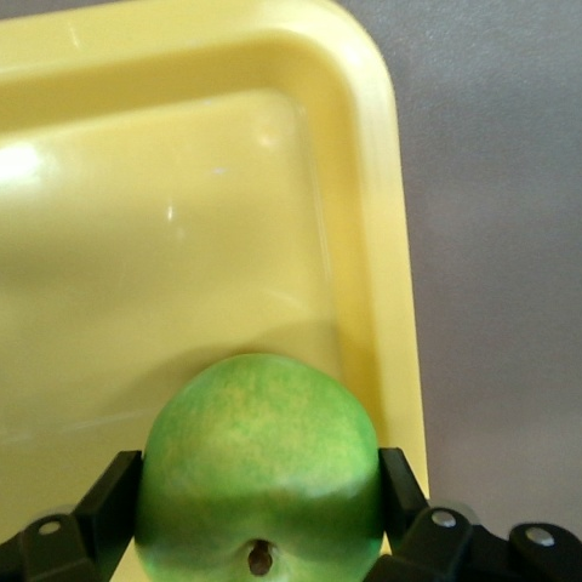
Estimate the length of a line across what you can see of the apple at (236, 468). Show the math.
Real size: about 7.1 cm
Endpoints: (142, 468), (380, 468)
Size in the image = 380 - 142 = 238 px
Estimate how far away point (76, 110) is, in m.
0.147
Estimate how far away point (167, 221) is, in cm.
16.8
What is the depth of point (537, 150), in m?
0.177
